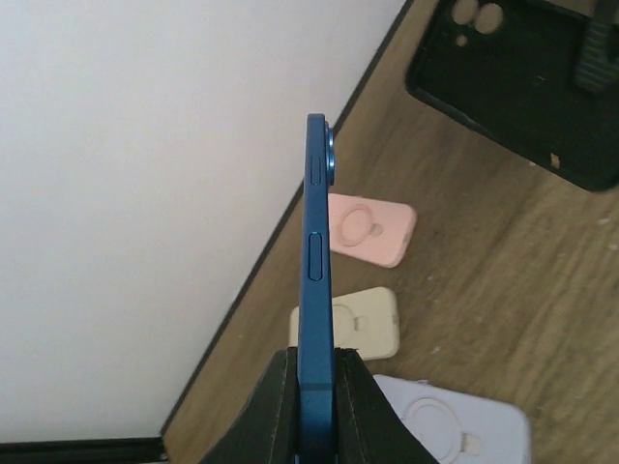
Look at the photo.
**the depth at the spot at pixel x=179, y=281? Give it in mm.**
approximately 575 mm

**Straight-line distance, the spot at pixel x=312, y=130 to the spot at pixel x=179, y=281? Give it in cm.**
approximately 48.4 cm

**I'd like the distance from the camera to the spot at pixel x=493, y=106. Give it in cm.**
approximately 23.6 cm

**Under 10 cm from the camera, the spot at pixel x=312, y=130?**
no

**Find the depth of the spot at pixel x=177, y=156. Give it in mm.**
approximately 496 mm

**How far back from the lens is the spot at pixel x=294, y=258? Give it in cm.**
approximately 55.3 cm

